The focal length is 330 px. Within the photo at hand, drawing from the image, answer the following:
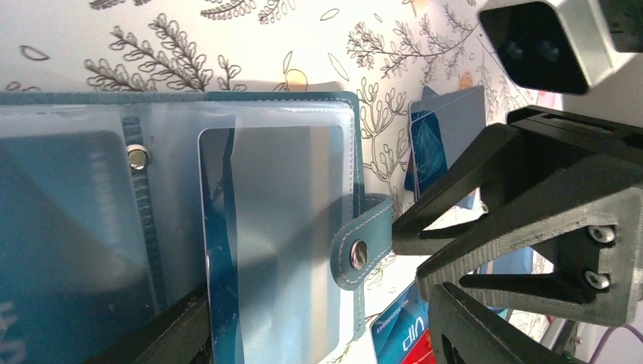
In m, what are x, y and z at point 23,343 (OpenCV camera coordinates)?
(-0.057, 0.031, 0.062)

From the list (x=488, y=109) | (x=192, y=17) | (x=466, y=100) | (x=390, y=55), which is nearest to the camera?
(x=192, y=17)

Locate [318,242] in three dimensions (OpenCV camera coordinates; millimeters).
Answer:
(-1, 21, 112)

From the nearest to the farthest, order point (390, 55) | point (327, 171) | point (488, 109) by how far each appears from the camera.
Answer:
point (327, 171) → point (390, 55) → point (488, 109)

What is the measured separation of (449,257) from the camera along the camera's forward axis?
0.122 m

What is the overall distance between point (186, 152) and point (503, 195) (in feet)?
0.473

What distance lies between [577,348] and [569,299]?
470 millimetres

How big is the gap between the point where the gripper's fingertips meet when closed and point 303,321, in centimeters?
2.4

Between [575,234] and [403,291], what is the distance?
8.3 centimetres

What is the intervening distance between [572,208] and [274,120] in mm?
98

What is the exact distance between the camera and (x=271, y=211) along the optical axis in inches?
3.74

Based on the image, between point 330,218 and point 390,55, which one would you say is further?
point 390,55

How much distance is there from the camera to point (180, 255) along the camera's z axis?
0.082 metres

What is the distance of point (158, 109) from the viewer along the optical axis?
0.246ft

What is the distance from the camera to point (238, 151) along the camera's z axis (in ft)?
0.279

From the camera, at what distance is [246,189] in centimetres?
8.8

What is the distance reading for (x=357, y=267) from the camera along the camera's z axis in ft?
0.348

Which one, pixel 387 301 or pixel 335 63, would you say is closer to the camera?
pixel 335 63

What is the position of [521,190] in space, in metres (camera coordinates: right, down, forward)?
(0.096, 0.005, 0.158)

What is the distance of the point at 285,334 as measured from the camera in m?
0.106

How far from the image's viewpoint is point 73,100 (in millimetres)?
71

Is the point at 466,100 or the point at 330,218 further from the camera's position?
the point at 466,100

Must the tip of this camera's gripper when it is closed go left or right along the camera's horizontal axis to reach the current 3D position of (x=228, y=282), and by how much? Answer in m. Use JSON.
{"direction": "left", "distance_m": 0.027}

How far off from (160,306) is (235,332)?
2.2cm

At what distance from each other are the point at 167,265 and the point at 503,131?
0.148 metres

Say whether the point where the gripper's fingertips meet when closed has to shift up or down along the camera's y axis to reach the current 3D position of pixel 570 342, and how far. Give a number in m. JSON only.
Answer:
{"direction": "down", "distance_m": 0.187}

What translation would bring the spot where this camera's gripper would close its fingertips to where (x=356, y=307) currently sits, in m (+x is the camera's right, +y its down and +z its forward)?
(0.013, 0.019, 0.044)
